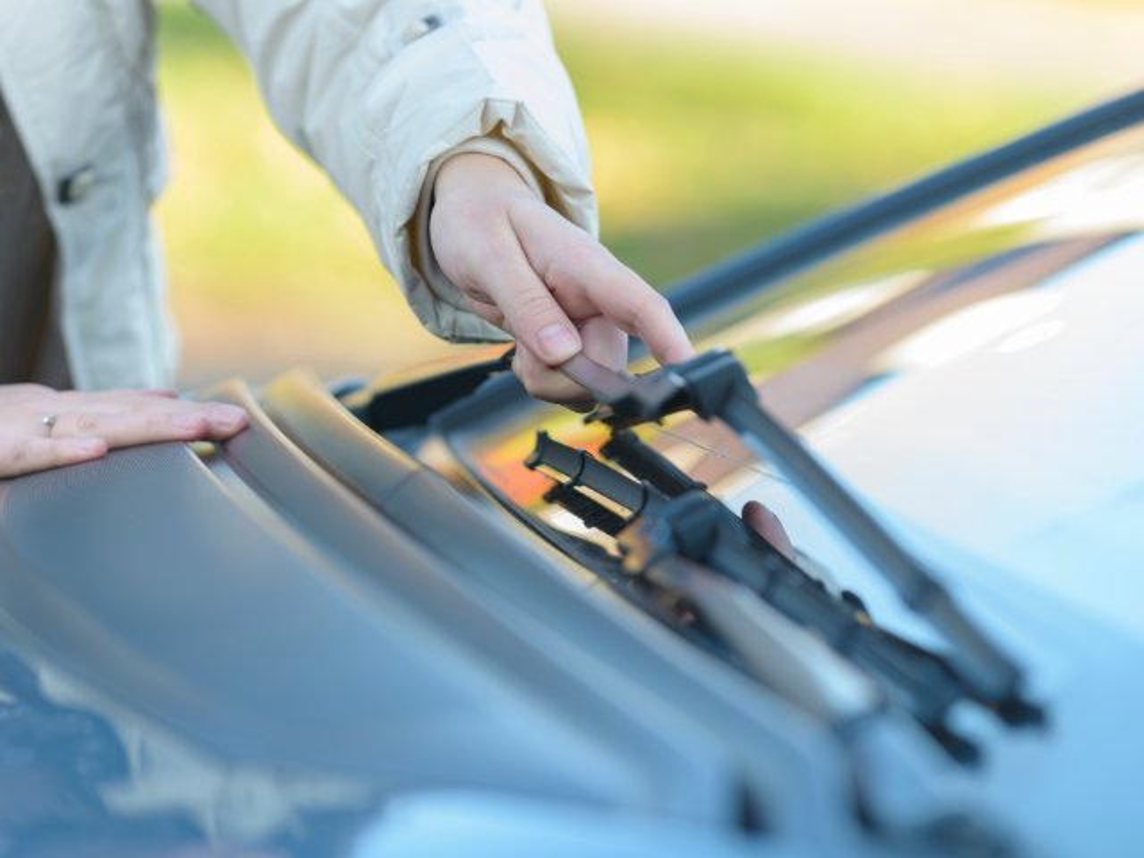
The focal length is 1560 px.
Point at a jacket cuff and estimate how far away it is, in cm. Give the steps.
Pixel: (426, 240)
Edges: (465, 338), (479, 138)
Size in pixels = sqrt((479 - 465)**2 + (338 - 138)**2) = 200 px
Actual size ~ 12.5 cm
Depth = focal length * actual size / size in pixels = 1560 * 12.5 / 200 = 97.5 cm
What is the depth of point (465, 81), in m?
0.923
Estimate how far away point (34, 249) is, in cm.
109.2
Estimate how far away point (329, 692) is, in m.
0.650
